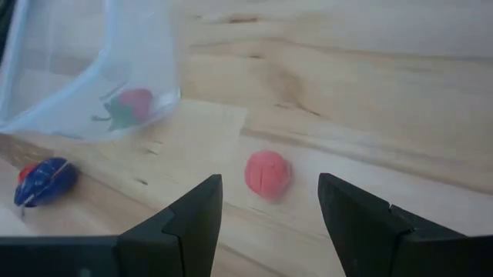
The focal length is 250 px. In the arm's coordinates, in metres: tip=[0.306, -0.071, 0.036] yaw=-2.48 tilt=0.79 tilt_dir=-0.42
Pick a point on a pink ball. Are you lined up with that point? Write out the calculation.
Pink ball: pixel (267, 169)
Where the gripper would land if lowered vertically: (303, 195)
Offset right in the picture: about -0.019 m
Offset up in the picture: about 0.015 m
Picture right, in the arm's axes = (cos(yaw), sin(yaw)) = (cos(-2.48), sin(-2.48)) = (-0.789, -0.614)
Picture up, in the arm's axes = (-sin(yaw), cos(yaw)) = (0.614, -0.789)
Move = offset right * picture right + offset up * picture up = -0.019 * (-0.789, -0.614) + 0.015 * (0.614, -0.789) = (0.024, 0.000) m
Goal = tip + move = (0.306, -0.071) + (0.024, 0.000) = (0.330, -0.071) m
Length of the move = sqrt(0.024^2 + 0.000^2) = 0.024 m
Lined up (within 0.02 m)? 0.024 >= 0.02, so no
